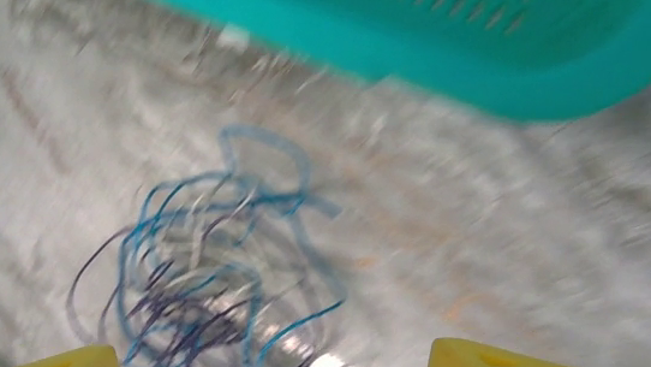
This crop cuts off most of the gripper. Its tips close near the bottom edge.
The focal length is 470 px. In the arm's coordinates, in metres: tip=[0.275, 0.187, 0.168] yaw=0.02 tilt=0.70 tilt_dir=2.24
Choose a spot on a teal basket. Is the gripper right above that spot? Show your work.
Teal basket: at (505, 4)
Where the gripper would land: (415, 282)
Offset right in the picture ≈ 0.047 m
Offset up in the picture ≈ 0.124 m
Picture right, in the arm's axes = (cos(yaw), sin(yaw)) = (cos(0.02), sin(0.02)) = (1.000, 0.020)
Picture up, in the arm's axes = (-sin(yaw), cos(yaw)) = (-0.020, 1.000)
Move = offset right × picture right + offset up × picture up = 0.047 × (1.000, 0.020) + 0.124 × (-0.020, 1.000) = (0.045, 0.125) m
New position = tip + move = (0.275, 0.187) + (0.045, 0.125) = (0.320, 0.312) m
Distance to move = √(0.045² + 0.125²) = 0.133 m
Lined up (within 0.02 m)? 0.133 ≥ 0.02, so no
